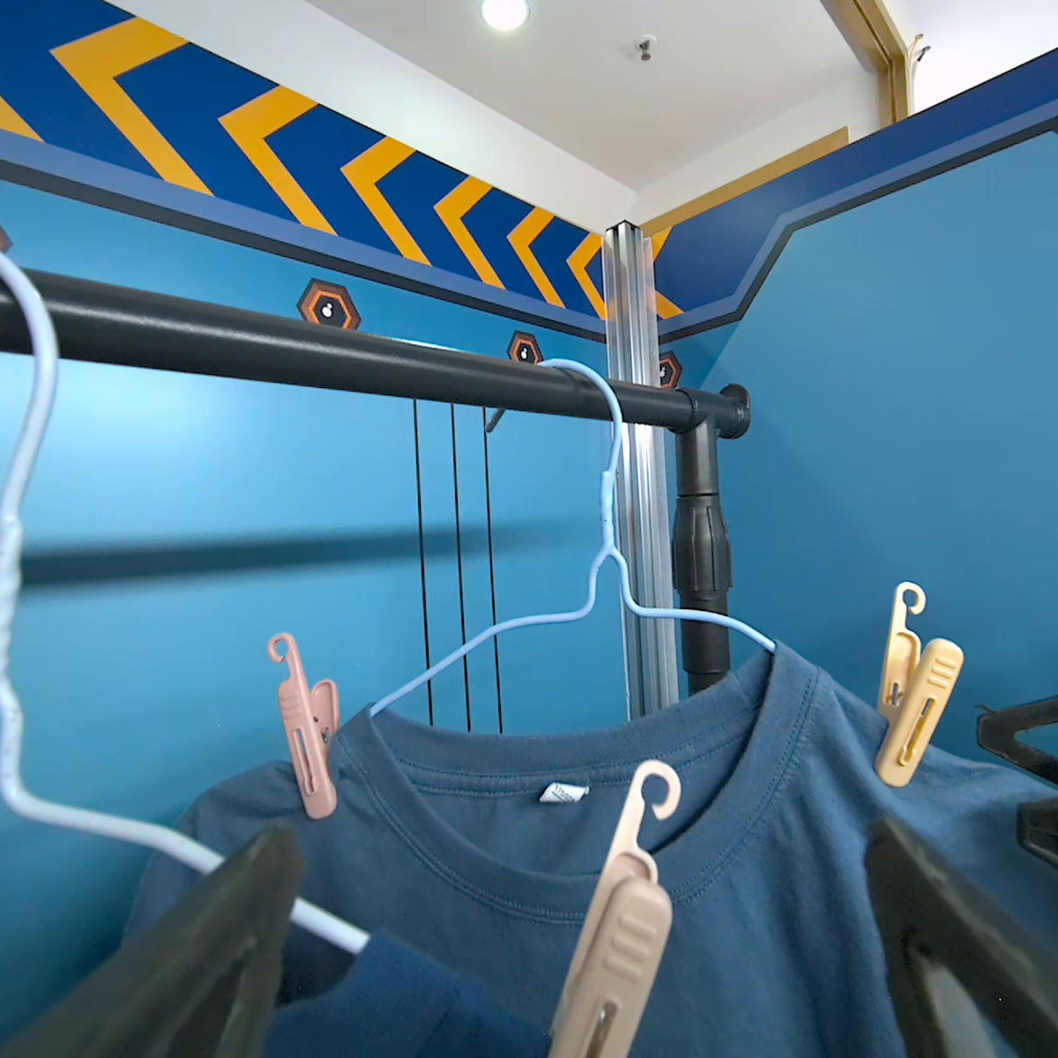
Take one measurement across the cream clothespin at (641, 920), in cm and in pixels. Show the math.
True size ~ 1.8 cm
Endpoints: (591, 904), (669, 930)
Size in the image = sqrt((669 - 591)**2 + (930 - 904)**2) = 82 px
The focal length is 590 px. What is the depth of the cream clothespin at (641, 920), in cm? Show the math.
Distance = focal length * true size / size in the image = 590 * 1.8 / 82 = 13.0 cm
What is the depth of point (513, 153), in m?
2.250
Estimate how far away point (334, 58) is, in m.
1.754
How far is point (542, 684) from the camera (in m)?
0.584
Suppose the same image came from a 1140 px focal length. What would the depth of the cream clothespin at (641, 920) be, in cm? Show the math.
Distance = focal length * true size / size in the image = 1140 * 1.8 / 82 = 25.0 cm
